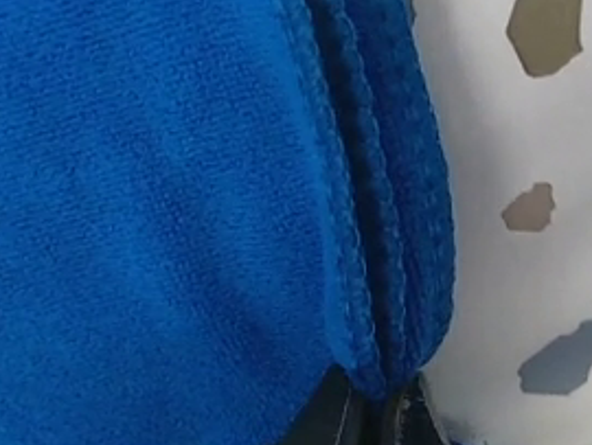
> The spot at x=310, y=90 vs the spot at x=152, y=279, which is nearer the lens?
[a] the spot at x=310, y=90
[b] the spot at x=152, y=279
[a] the spot at x=310, y=90
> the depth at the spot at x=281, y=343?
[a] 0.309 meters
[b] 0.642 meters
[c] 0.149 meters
[c] 0.149 meters
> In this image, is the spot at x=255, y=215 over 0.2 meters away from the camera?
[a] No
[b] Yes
[a] No
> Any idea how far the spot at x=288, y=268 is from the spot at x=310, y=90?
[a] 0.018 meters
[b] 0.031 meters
[b] 0.031 meters
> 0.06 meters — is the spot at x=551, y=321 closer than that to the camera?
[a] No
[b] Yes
[a] No
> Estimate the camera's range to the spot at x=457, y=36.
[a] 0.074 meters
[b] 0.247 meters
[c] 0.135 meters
[c] 0.135 meters
